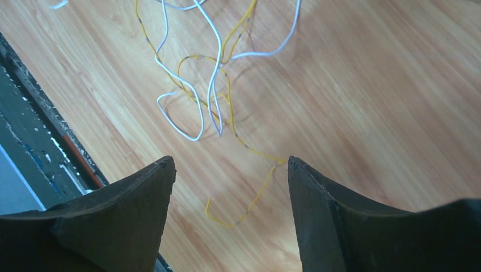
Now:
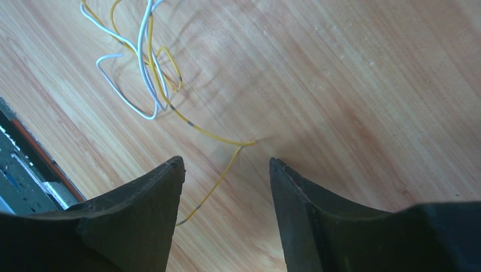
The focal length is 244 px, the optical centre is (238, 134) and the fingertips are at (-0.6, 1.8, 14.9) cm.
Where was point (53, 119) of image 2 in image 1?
[107, 136]
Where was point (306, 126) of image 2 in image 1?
[317, 151]
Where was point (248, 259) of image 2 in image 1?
[266, 254]
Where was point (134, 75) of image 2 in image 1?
[184, 106]
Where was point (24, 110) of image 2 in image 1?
[80, 128]
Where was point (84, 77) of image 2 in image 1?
[142, 106]
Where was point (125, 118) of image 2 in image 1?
[172, 138]
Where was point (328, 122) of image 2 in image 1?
[331, 148]
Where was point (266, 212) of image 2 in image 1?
[283, 213]
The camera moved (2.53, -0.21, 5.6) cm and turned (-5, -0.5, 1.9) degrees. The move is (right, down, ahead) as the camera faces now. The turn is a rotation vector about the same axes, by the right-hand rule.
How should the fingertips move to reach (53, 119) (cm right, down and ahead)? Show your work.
Same point in image 1: (107, 136)
Lens distortion: small
Without the rotation = (107, 136) rotated by (5, 0.5, -1.9) degrees = (109, 119)
Disparity in x = 109 - 53 = 56 px
Pixels from centre = 109 - 238 = -129 px
Depth = (focal length · move right - pixels from centre · move ahead) / disparity = (244 · 2.53 - (-129) · 5.6) / 56 = (617.32 - (-722.4)) / 56 = 1339.72 / 56 = 23.9 cm
Right of the camera ≈ -18.3 cm
Down from the camera ≈ -1.5 cm
Offset = (right, down, depth) - fingertips = (-18.3, -1.5, 23.9) - (-0.6, 1.8, 14.9) = (-17.7, -3.3, 9.0) cm
Between the fingers? no
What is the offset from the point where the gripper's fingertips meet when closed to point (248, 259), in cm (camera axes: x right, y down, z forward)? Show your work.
Same point in image 1: (266, 254)
Lens distortion: small
Without the rotation = (266, 254) rotated by (5, 0.5, -1.9) degrees = (271, 228)
Disparity in y = 228 - 259 = -31 px
Pixels from centre = 228 - 134 = 94 px
Depth = (focal length · move down - pixels from centre · move ahead) / disparity = (244 · (-0.21) - 94 · 5.6) / (-31) = (-51.24 - 526.4) / (-31) = -577.64 / (-31) = 18.6 cm
Right of the camera = (x - centre x) · depth / focal length = (248 - 238) · 18.6 / 244 = 0.8 cm
Down from the camera = (y - centre y) · depth / focal length = (259 - 134) · 18.6 / 244 = 9.5 cm
Offset = (right, down, depth) - fingertips = (0.8, 9.5, 18.6) - (-0.6, 1.8, 14.9) = (1.4, 7.7, 3.7) cm
Between the fingers? no
